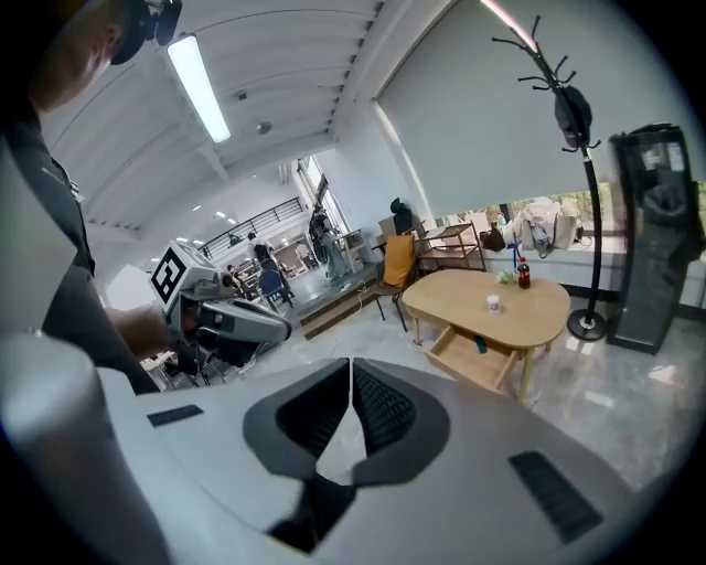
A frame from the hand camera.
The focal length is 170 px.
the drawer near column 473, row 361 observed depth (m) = 0.6
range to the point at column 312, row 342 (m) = 2.0
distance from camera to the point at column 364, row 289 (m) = 2.7
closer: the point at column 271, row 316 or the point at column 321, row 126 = point at column 271, row 316
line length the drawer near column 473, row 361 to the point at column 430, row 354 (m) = 0.2
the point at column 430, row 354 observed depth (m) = 0.7
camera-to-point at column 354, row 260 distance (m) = 3.3
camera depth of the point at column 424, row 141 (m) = 1.5
